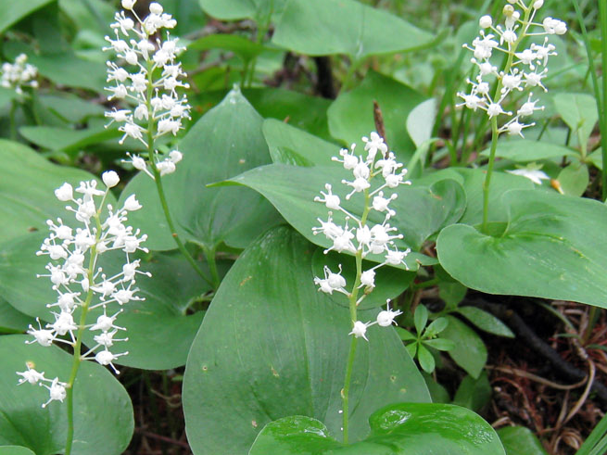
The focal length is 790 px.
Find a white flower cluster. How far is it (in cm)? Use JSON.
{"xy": [87, 277], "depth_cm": 19.4}
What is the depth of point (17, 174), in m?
0.308
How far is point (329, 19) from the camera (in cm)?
34.8
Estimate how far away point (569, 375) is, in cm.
29.1
